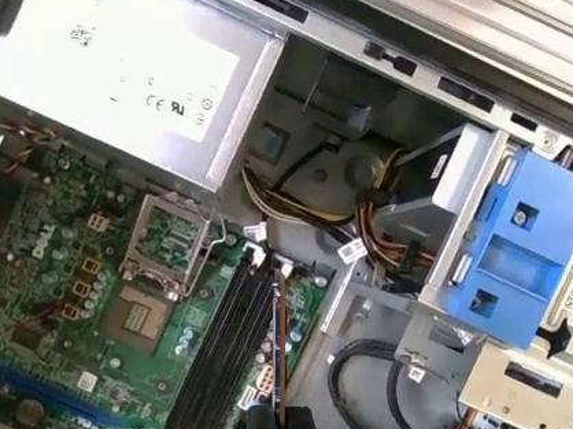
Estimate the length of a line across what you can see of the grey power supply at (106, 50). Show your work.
Actual size ≈ 11.4 cm
Endpoints: (20, 9), (248, 118)
Apparent size = sqrt((248 - 20)^2 + (118 - 9)^2) = 253 px
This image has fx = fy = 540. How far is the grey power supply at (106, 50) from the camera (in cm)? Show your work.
Distance from the camera = focal length * actual size / apparent size = 540 * 11.4 / 253 = 24.3 cm
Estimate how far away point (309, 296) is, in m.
0.395
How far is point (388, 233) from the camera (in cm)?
38.8
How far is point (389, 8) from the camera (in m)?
0.229
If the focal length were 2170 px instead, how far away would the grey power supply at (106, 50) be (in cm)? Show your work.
Distance from the camera = focal length * actual size / apparent size = 2170 * 11.4 / 253 = 97.8 cm
